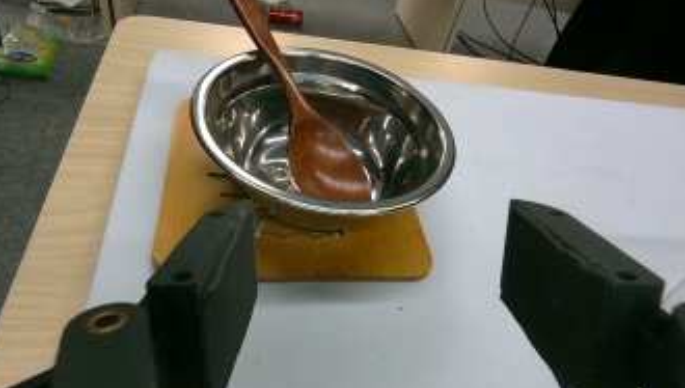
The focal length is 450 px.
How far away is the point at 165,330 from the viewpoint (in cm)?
7.0

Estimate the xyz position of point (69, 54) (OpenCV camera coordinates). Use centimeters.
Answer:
(-85.5, -43.6, 140.7)

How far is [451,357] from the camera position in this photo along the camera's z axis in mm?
206

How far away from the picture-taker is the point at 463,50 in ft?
6.730

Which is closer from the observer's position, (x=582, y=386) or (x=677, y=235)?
(x=582, y=386)

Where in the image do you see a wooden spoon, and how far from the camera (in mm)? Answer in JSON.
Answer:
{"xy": [320, 154], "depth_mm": 246}

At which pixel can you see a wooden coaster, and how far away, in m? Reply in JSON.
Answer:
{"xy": [351, 252], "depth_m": 0.233}

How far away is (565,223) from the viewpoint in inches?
3.52

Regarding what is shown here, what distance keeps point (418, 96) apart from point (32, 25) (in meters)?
1.629

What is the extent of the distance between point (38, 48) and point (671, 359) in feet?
5.474

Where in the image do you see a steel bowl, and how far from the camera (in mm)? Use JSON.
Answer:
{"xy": [248, 115], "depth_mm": 259}

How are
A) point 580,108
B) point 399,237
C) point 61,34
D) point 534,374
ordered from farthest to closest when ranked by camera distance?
point 61,34
point 580,108
point 399,237
point 534,374

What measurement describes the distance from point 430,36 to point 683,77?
35.23 inches

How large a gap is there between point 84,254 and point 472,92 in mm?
315

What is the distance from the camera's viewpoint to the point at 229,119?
0.245 meters

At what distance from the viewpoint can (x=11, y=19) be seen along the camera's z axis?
1.464 m

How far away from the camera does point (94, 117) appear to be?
0.980ft

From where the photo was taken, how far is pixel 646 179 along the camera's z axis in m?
0.353

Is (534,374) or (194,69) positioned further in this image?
(194,69)

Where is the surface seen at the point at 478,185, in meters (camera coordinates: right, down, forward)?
(0.091, -0.005, 0.301)
